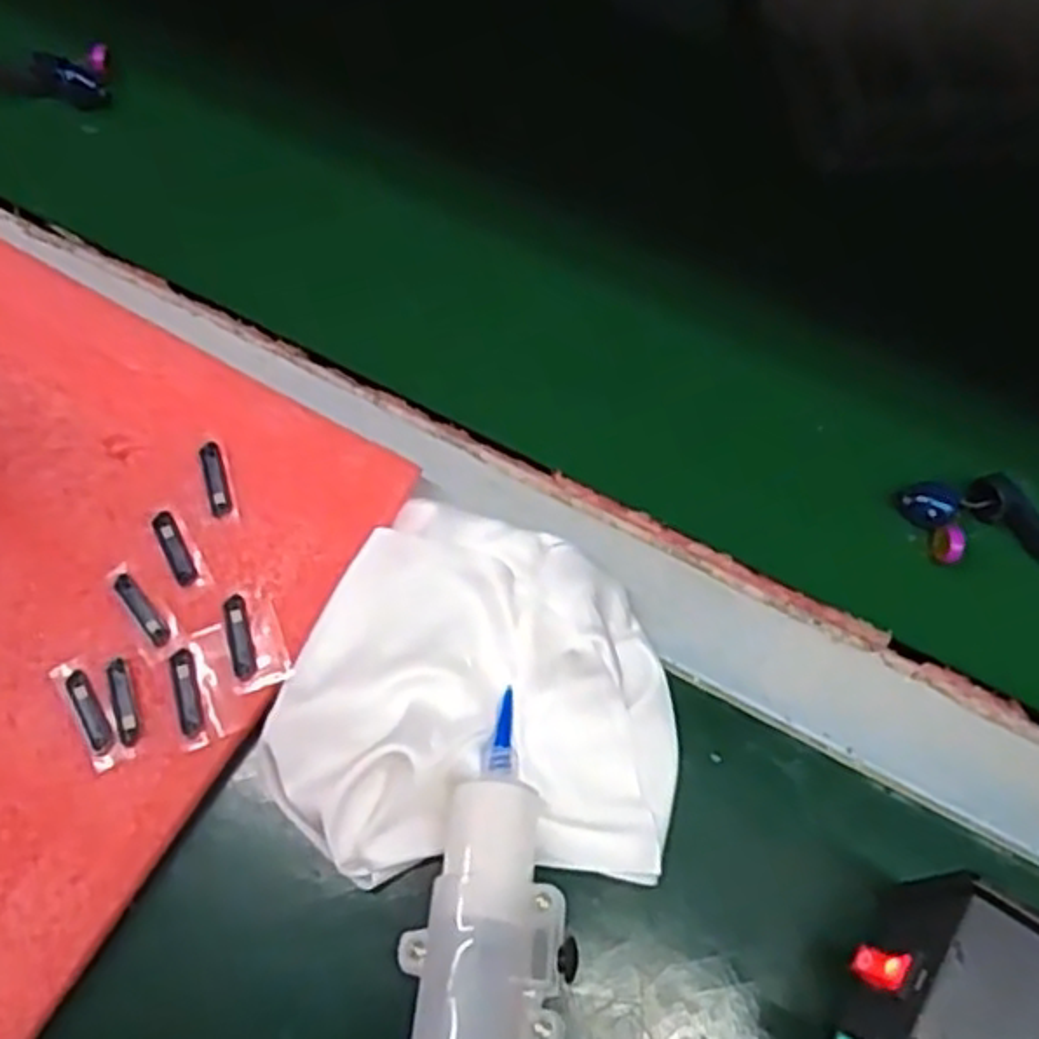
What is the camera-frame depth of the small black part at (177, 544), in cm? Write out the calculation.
Edge pixels: (158, 513), (191, 584)
Actual size across the line of sight ~ 2.5 cm
Size in pixels = sqrt((191 - 158)**2 + (584 - 513)**2) = 78 px
Focal length ~ 1010 px
Distance from the camera = focal length * actual size / size in pixels = 1010 * 2.5 / 78 = 32.4 cm
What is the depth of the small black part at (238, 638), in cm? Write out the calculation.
Edge pixels: (232, 596), (248, 680)
Actual size across the line of sight ~ 2.7 cm
Size in pixels = sqrt((248 - 232)**2 + (680 - 596)**2) = 86 px
Distance from the camera = focal length * actual size / size in pixels = 1010 * 2.7 / 86 = 31.7 cm
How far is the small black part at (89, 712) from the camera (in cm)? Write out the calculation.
Edge pixels: (72, 671), (107, 752)
Actual size across the line of sight ~ 2.7 cm
Size in pixels = sqrt((107 - 72)**2 + (752 - 671)**2) = 88 px
Distance from the camera = focal length * actual size / size in pixels = 1010 * 2.7 / 88 = 31.0 cm
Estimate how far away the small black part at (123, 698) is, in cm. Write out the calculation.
Edge pixels: (115, 659), (132, 747)
Actual size across the line of sight ~ 2.7 cm
Size in pixels = sqrt((132 - 115)**2 + (747 - 659)**2) = 90 px
Distance from the camera = focal length * actual size / size in pixels = 1010 * 2.7 / 90 = 30.3 cm
